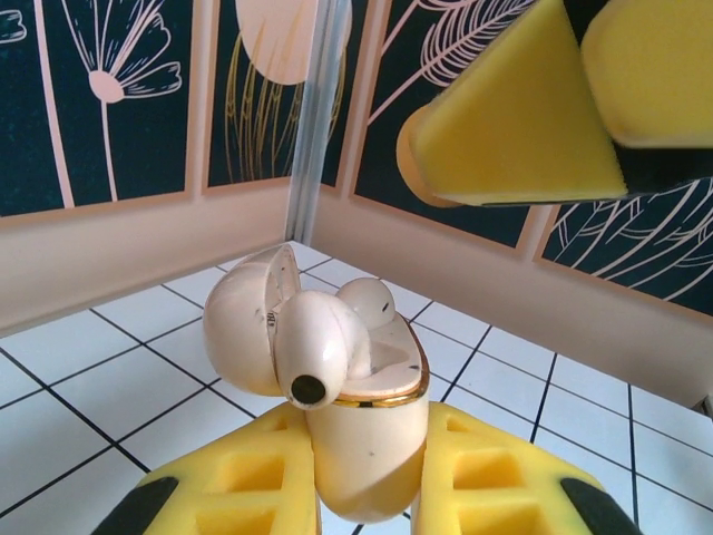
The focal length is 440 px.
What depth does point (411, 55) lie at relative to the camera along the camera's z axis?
718 mm

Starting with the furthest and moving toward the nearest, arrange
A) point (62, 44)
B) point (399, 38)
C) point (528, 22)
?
point (399, 38)
point (62, 44)
point (528, 22)

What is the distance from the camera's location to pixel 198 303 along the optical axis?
0.58m

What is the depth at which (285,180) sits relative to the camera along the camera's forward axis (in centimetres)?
83.7

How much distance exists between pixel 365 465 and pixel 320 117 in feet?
2.63

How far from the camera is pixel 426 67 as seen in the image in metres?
0.71

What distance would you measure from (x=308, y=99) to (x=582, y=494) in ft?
2.68

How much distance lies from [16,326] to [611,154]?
61.0 centimetres

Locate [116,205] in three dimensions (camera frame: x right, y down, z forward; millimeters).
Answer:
(-301, -81, 554)

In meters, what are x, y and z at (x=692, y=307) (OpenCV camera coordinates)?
(0.473, 0.052, 0.610)

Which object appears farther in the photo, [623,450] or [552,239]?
[552,239]

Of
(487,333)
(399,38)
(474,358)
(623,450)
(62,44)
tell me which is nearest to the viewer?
(62,44)

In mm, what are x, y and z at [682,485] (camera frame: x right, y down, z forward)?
(337, 221, 448)

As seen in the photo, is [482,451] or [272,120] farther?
[272,120]

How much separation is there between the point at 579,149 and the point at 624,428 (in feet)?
1.89

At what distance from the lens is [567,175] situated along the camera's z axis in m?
0.07

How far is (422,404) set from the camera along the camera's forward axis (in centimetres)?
7.7

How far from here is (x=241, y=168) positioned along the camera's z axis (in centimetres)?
72.4

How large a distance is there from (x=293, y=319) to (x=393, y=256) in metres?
0.76

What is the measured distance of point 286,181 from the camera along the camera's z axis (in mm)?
842

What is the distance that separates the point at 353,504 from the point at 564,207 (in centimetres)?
67.8

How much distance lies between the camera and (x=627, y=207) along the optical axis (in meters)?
0.62

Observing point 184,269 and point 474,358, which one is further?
point 184,269
